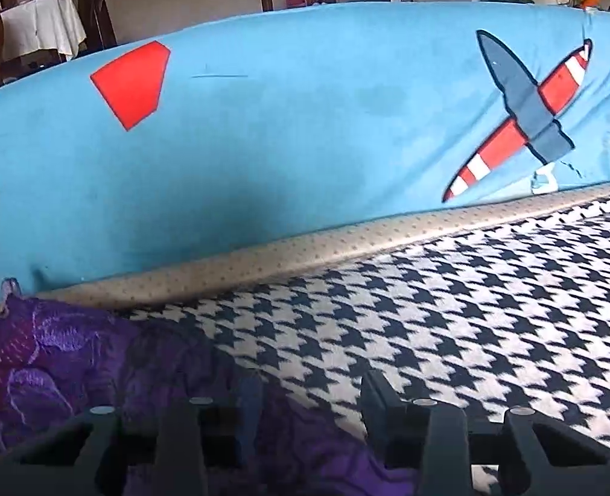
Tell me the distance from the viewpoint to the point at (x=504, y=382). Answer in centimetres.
Roughly 20.9 cm

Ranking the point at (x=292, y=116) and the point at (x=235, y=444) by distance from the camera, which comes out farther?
The point at (x=292, y=116)

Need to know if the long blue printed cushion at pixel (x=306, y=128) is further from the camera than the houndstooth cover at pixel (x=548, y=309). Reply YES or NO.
YES

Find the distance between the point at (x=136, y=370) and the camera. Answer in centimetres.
Roughly 22.3 cm

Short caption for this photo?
Gripper over a patterned couch with rumpled fabric

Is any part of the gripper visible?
Yes, at the bottom edge

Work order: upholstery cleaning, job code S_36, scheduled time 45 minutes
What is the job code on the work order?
The job code is S_36.

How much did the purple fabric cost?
The photo doesn't show what the purple fabric cost.

